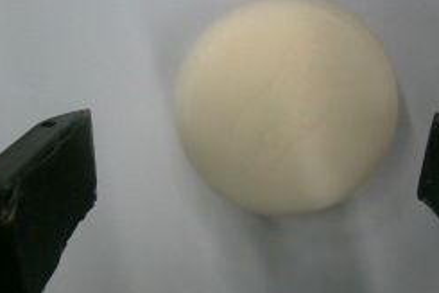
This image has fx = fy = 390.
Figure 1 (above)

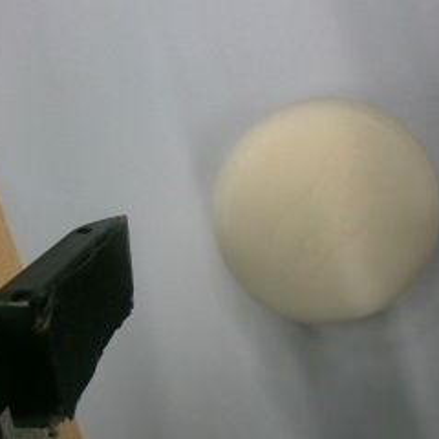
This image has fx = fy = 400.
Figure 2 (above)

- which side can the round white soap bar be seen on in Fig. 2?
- Right.
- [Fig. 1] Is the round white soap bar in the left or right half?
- Right.
